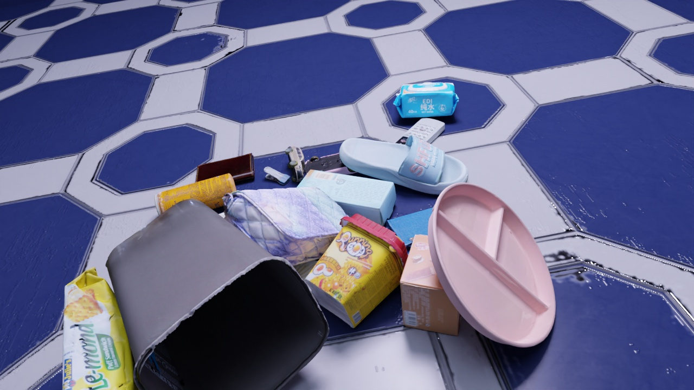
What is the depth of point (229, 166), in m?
1.029
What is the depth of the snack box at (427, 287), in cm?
68.7
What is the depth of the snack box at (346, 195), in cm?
89.2
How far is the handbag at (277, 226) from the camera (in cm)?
77.0
